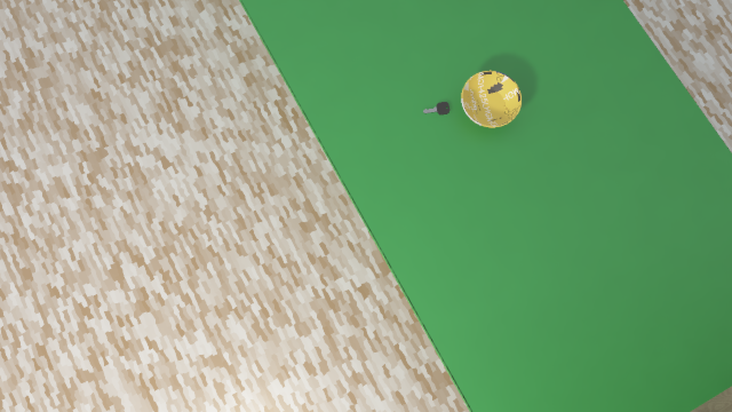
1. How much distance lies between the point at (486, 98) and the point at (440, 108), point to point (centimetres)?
7
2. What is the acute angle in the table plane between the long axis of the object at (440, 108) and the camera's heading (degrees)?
84
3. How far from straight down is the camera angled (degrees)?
12
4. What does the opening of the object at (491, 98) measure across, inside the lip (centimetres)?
9
